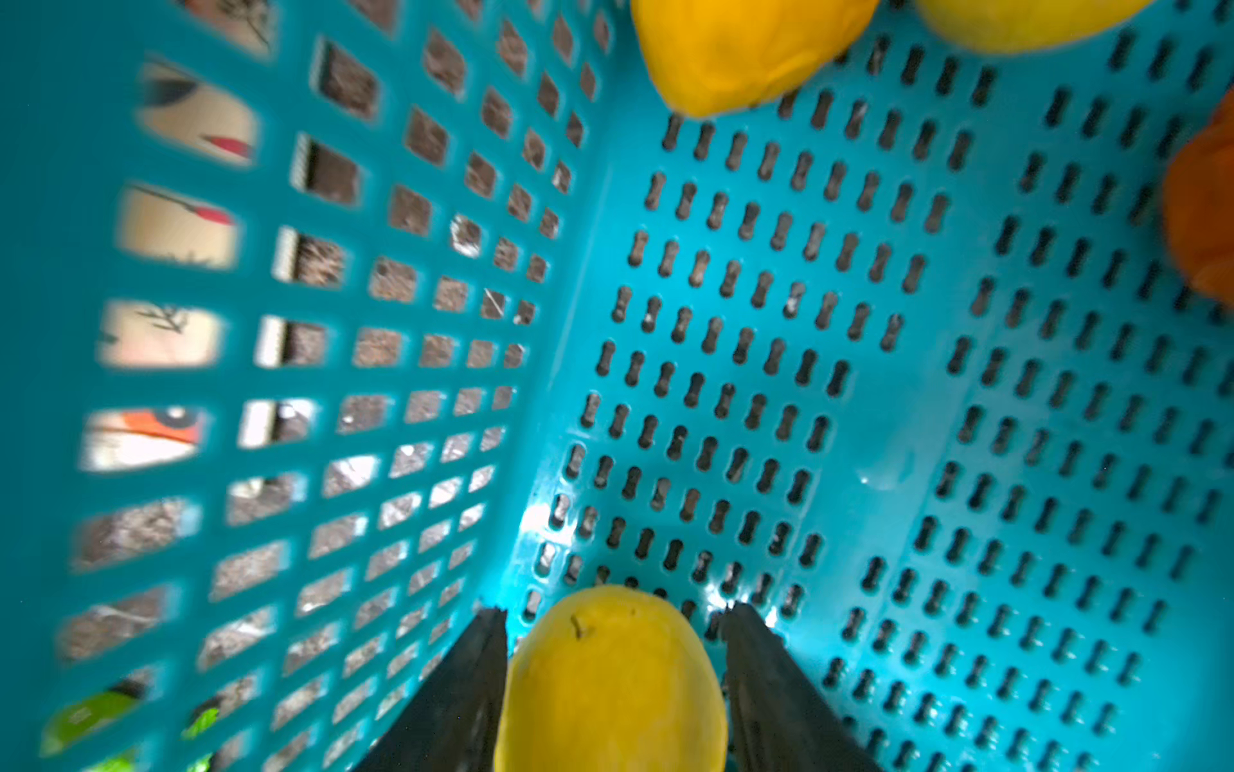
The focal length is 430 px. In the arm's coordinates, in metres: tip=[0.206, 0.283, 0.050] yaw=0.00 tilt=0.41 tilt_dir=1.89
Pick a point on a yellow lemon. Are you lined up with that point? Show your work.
Yellow lemon: at (611, 682)
Going straight down, the gripper lands at: (612, 629)
Offset right in the picture ≈ 0.001 m
Offset up in the picture ≈ 0.000 m
Picture right, in the arm's axes = (cos(yaw), sin(yaw)) = (cos(0.00), sin(0.00)) = (1.000, 0.000)
Picture up, in the arm's axes = (-sin(yaw), cos(yaw)) = (0.000, 1.000)
Move = offset right × picture right + offset up × picture up = 0.001 × (1.000, 0.000) + 0.000 × (0.000, 1.000) = (0.001, 0.000) m
Goal = tip + move = (0.206, 0.283) + (0.001, 0.000) = (0.207, 0.283) m
Distance to move = √(0.001² + 0.000²) = 0.001 m
Lined up (within 0.02 m)? 0.001 < 0.02, so yes
